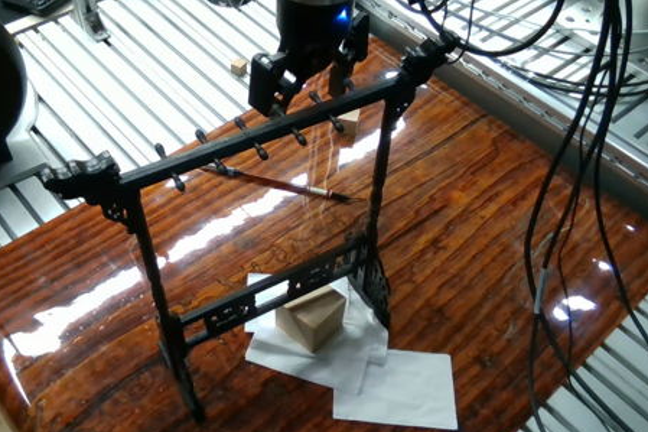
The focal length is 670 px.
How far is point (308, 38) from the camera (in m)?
0.627
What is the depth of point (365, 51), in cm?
72.4
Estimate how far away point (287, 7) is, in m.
0.615
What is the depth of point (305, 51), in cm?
65.5
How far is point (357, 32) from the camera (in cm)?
69.4
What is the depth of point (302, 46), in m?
0.648
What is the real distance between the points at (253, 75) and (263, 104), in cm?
2.9
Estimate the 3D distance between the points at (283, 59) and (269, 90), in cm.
3.3
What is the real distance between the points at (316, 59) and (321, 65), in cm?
2.6
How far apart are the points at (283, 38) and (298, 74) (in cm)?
4.0
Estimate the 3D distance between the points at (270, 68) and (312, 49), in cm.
5.5
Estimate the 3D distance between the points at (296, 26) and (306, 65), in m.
0.048
